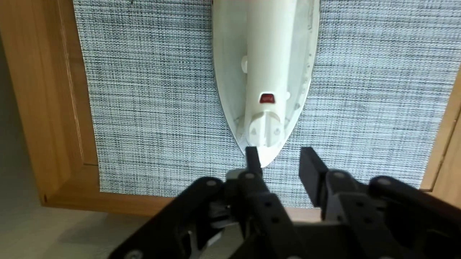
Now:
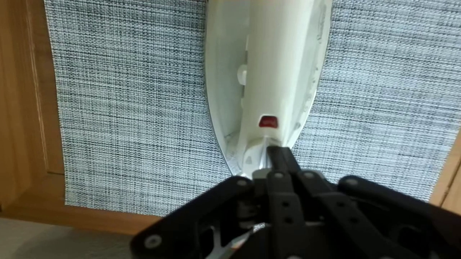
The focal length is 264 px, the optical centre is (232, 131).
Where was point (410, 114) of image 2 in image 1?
[401, 91]
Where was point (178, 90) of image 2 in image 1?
[191, 84]
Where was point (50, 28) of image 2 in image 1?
[81, 39]
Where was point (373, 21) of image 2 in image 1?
[359, 9]
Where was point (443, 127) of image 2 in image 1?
[433, 101]
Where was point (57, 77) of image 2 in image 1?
[89, 80]
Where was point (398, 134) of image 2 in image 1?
[391, 110]
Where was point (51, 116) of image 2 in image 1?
[85, 114]
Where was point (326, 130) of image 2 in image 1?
[325, 110]
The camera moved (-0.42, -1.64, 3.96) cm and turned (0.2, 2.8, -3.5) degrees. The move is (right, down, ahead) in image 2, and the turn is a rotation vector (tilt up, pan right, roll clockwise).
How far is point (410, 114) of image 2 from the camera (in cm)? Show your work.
Match in image 1: (401, 91)
Lens distortion: small
Without the rotation = (401, 91) rotated by (-0.2, -2.8, 3.5) degrees = (385, 103)
Disparity in x = 385 - 410 = -25 px
Pixels from centre = 385 - 232 = 153 px
Depth = (focal length * move right - pixels from centre * move ahead) / disparity = (264 * (-0.42) - 153 * 3.96) / (-25) = (-110.88 - 605.88) / (-25) = -716.76 / (-25) = 28.7 cm
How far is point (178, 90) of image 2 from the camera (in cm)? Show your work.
Match in image 1: (191, 84)
Lens distortion: small
Without the rotation = (191, 84) rotated by (-0.2, -2.8, 3.5) degrees = (181, 82)
Disparity in y = 82 - 90 = -8 px, too small to triangulate
Depth by eye: about 28.7 cm
